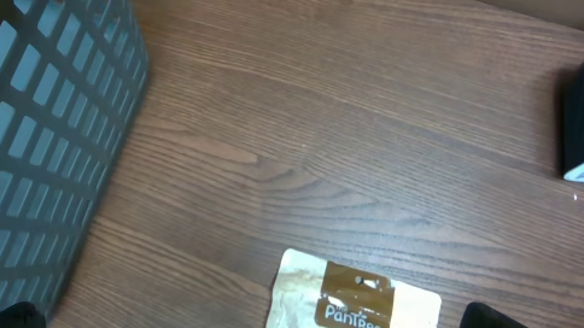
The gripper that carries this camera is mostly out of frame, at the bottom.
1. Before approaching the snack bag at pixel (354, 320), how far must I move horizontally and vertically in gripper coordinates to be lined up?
10.2 cm to the right and 19.9 cm down.
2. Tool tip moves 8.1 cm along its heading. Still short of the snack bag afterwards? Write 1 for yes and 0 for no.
1
